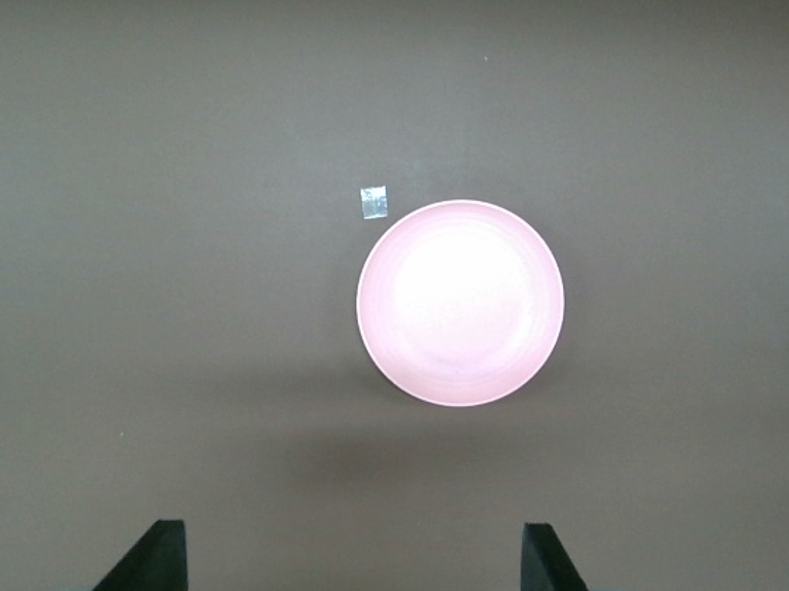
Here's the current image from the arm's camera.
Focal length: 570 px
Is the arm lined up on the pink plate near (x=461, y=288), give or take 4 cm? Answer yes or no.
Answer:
No
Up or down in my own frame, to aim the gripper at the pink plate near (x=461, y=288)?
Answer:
Up
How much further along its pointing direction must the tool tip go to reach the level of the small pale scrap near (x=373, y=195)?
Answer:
16.0 in
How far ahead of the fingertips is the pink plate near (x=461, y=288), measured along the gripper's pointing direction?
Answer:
15.6 in
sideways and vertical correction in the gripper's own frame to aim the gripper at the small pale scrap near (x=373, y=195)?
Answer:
0.3 in left, 5.9 in up
